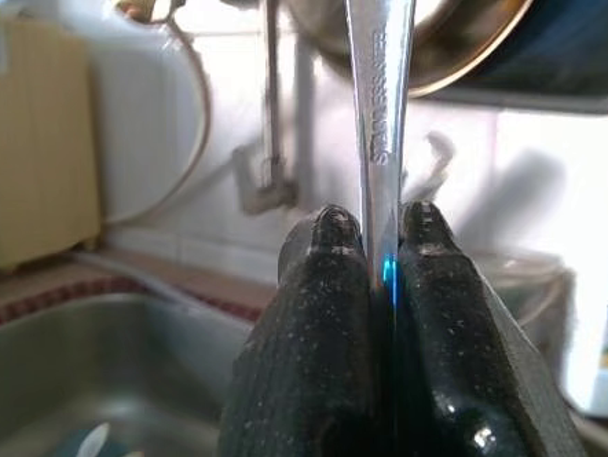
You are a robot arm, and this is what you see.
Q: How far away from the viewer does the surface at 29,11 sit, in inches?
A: 29.5 in.
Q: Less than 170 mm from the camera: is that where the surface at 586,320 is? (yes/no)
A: No.
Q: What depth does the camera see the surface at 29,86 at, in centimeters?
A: 61.1 cm.
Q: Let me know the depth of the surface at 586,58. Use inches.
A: 14.9 in.
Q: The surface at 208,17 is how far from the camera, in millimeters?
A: 601 mm.
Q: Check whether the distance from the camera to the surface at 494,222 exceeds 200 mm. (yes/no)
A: Yes.
